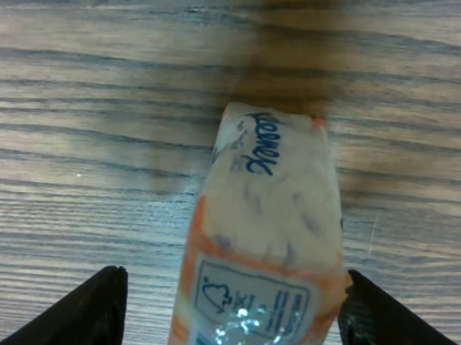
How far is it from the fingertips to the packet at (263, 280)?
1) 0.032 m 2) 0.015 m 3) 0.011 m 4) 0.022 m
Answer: 1) 0.032 m
